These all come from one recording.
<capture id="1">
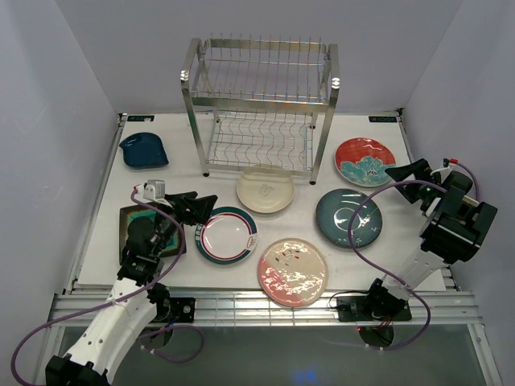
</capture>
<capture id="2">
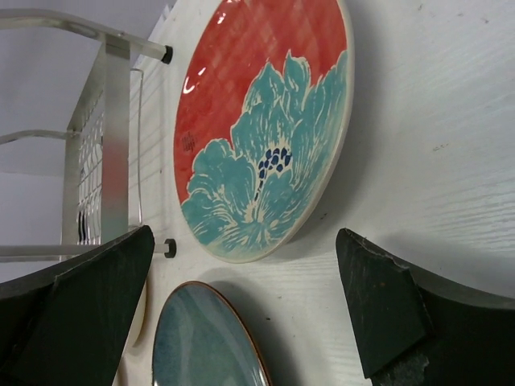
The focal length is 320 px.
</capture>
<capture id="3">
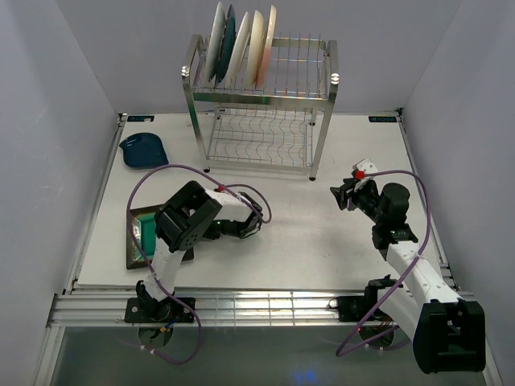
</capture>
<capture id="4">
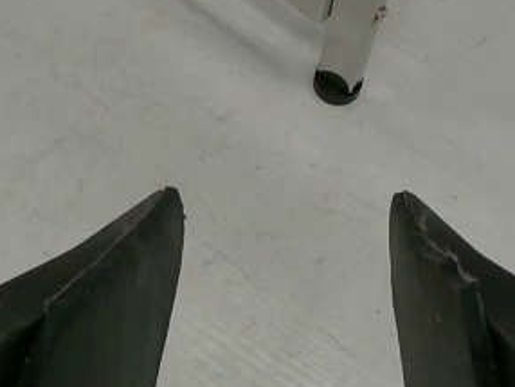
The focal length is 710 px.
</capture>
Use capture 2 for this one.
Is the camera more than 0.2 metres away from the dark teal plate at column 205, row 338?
yep
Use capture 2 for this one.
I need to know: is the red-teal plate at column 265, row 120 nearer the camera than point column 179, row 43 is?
yep
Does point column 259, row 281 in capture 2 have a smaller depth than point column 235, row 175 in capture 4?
yep
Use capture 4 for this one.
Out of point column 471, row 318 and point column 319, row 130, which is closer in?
point column 471, row 318
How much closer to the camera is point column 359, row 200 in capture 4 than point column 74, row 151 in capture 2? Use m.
0.357
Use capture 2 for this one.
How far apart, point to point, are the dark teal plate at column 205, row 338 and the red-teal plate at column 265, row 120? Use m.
0.200
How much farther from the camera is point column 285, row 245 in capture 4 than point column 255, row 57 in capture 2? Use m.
0.058
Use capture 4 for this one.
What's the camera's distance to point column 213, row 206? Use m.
0.313
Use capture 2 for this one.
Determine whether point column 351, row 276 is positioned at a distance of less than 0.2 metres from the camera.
yep
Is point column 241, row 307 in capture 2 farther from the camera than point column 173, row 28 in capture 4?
nope
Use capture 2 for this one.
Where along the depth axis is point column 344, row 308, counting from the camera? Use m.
0.182
